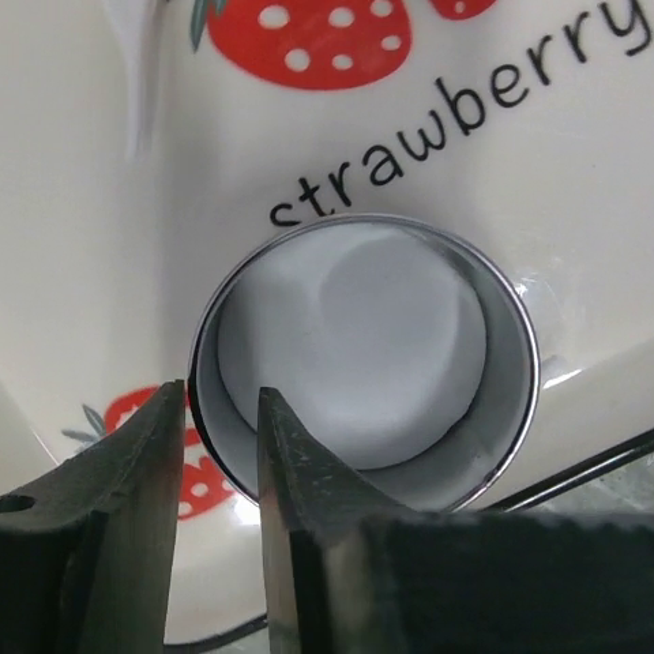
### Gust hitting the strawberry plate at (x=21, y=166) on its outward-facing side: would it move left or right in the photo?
Right.

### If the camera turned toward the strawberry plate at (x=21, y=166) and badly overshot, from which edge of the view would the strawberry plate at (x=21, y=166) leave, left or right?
Right.

